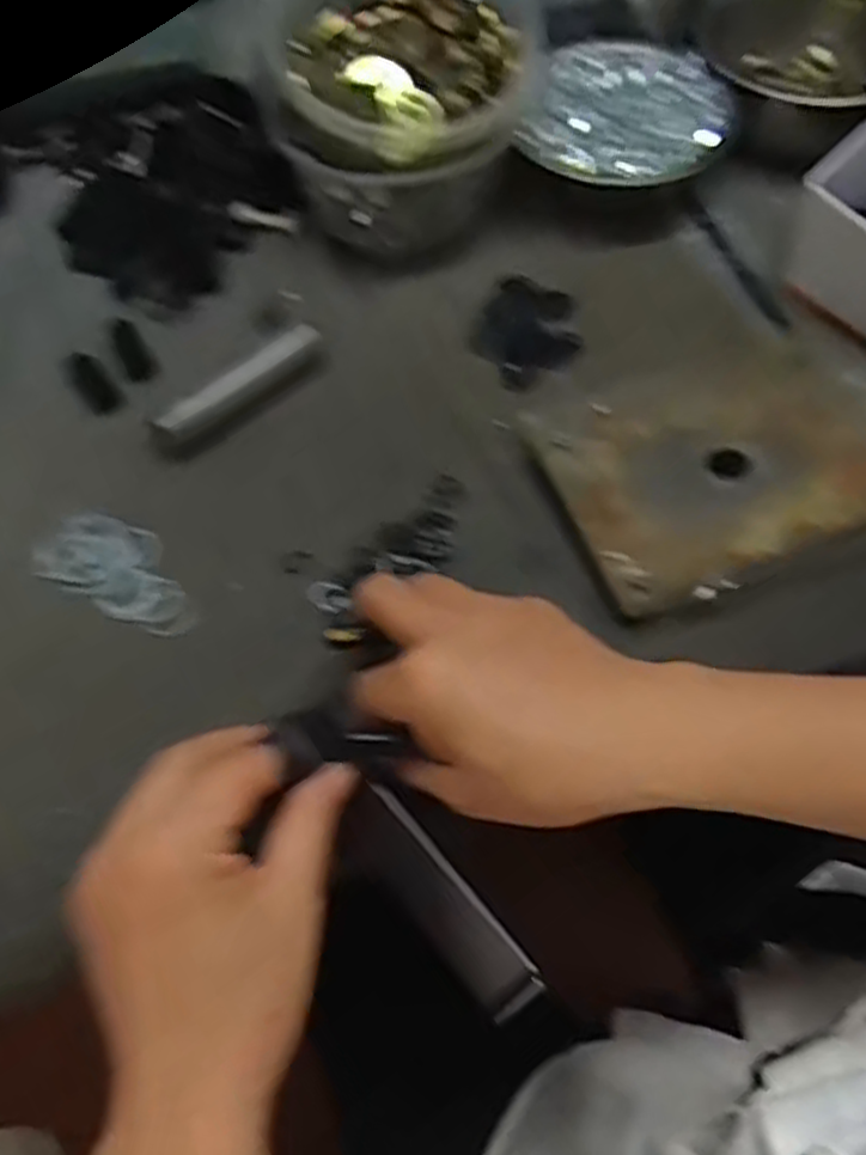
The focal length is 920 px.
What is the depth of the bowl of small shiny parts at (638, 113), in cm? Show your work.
Opposite edges: (517, 129), (736, 127)
Physical span ≈ 12.6 cm
Apparent span = √((736 - 517)² + (129 - 127)²) = 219 px
Depth = focal length · physical span / apparent span = 920 · 12.6 / 219 = 52.9 cm
